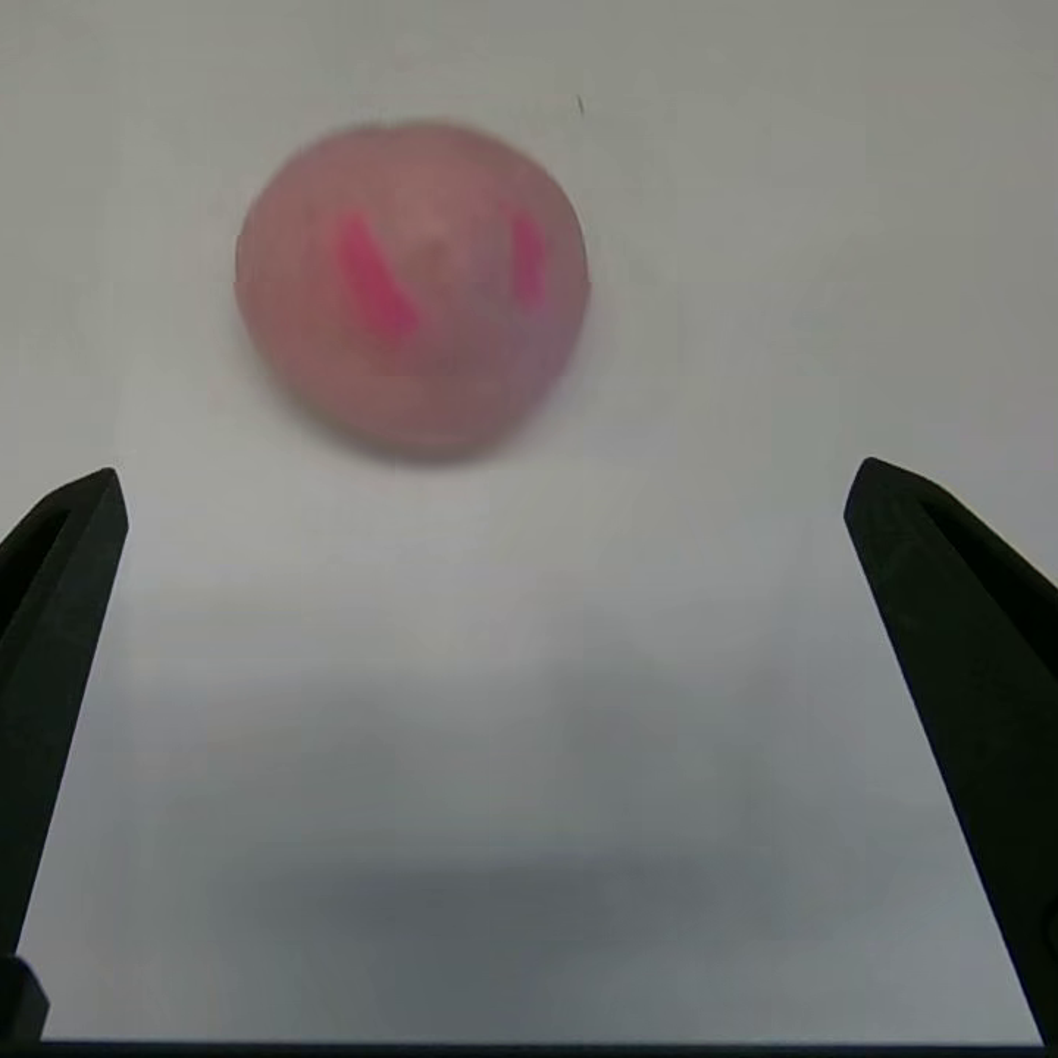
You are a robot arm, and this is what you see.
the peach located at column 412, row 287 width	0.067 m
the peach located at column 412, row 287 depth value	0.157 m
